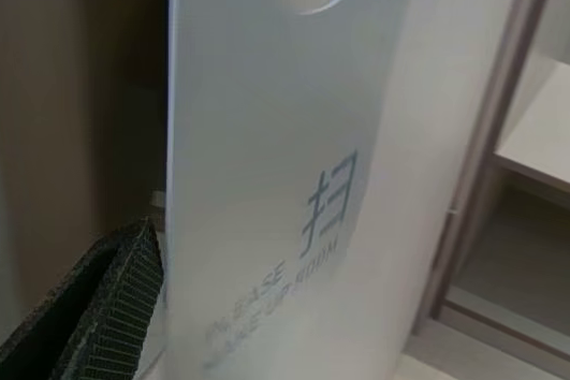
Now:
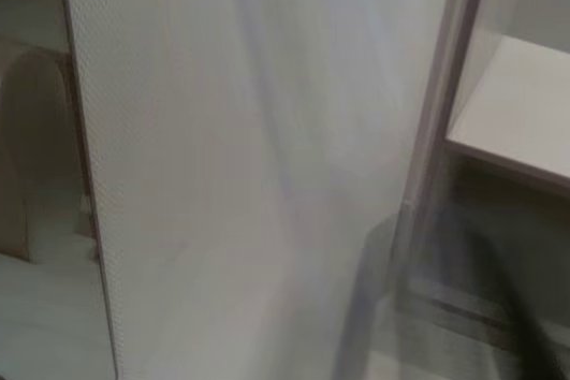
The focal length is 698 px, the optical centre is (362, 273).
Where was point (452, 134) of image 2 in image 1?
[501, 149]
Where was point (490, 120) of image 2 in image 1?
[537, 140]
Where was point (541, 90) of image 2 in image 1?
out of view
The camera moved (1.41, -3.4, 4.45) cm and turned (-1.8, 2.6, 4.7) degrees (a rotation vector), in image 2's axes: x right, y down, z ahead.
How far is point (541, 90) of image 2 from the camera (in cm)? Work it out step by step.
Match in image 1: out of view, so can't triangulate
Depth by eye ≈ 130.3 cm
